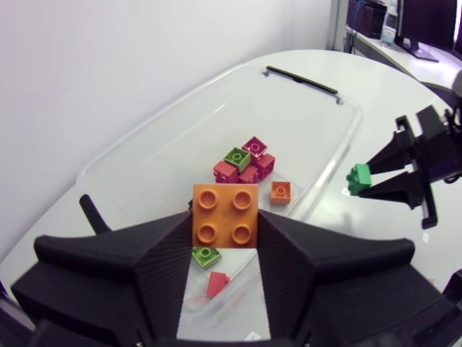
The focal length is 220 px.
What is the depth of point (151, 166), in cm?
25.1
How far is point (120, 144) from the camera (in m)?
0.211
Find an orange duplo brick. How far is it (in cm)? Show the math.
Pixel: (225, 202)
Opposite edges: (225, 184), (225, 247)
Size in the image = 247 − 184 = 63 px
True size ≈ 3.0 cm
Depth = focal length × true size / size in the image = 220 × 3.0 / 63 = 10.5 cm
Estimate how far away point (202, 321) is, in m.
0.102
